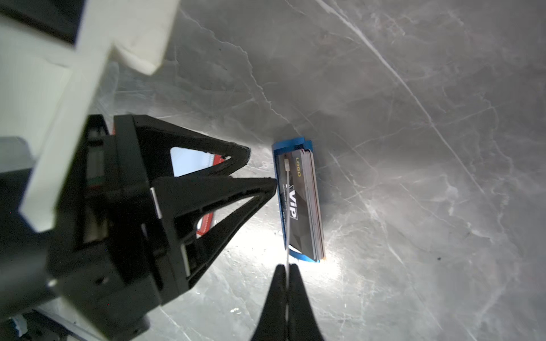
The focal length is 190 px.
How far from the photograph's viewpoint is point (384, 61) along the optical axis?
0.195 m

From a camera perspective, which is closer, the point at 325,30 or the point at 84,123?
the point at 84,123

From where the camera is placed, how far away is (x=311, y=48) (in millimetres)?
210

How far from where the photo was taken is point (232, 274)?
247 millimetres

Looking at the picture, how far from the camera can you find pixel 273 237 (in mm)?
229

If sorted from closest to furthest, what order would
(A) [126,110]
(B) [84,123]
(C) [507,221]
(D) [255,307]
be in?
1. (B) [84,123]
2. (C) [507,221]
3. (D) [255,307]
4. (A) [126,110]

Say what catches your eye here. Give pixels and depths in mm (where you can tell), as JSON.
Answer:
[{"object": "blue tray", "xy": [291, 144]}, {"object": "dark card", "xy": [299, 212], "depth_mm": 171}]

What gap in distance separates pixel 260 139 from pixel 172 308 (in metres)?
0.259

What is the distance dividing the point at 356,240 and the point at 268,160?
127 mm

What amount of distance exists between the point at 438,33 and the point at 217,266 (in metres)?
0.345

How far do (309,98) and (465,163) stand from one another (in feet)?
0.533

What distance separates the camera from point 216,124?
0.792 ft

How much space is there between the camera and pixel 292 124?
219 mm

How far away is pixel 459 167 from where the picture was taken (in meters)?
0.184

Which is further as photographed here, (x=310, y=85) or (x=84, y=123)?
(x=310, y=85)

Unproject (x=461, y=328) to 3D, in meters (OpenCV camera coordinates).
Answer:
(0.178, 0.150, 0.188)

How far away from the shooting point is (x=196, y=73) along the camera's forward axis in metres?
0.245

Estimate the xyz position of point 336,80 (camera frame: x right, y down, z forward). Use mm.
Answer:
(59, -86, 206)
